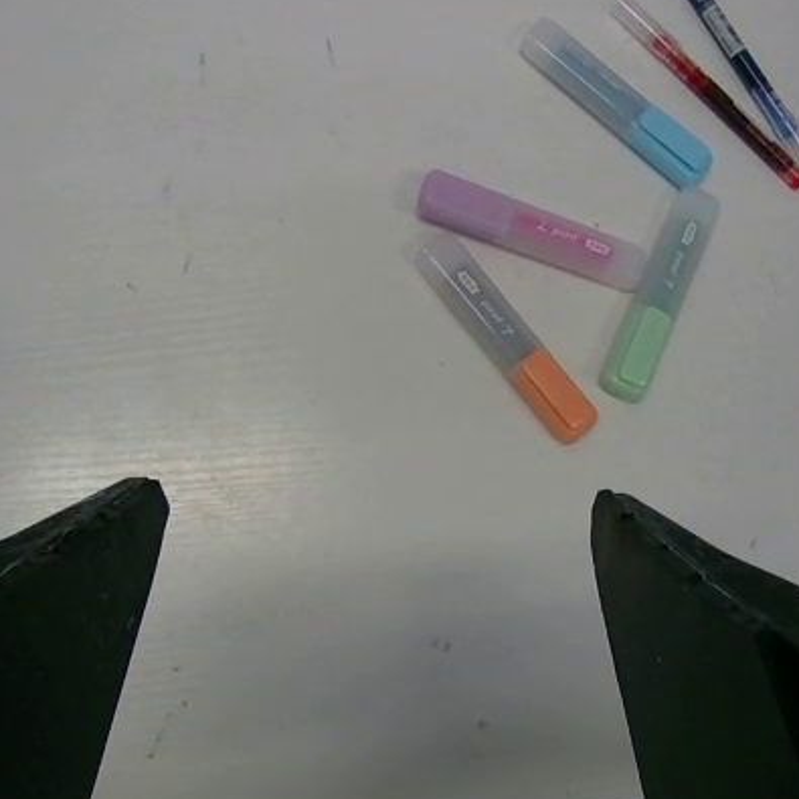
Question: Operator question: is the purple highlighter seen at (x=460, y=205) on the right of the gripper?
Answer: Yes.

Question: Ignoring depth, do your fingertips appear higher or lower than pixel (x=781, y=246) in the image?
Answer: Lower.

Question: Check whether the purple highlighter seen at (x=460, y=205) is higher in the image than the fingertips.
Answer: Yes.

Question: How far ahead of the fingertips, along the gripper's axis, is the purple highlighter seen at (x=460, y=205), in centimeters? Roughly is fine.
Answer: 24 centimeters.

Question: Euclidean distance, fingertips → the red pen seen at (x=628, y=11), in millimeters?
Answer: 384 millimeters.

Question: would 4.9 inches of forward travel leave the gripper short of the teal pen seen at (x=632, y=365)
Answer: Yes.

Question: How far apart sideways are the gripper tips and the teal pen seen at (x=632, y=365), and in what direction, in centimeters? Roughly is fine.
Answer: Right by 11 centimeters.

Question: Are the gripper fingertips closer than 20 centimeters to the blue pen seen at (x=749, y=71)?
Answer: No.

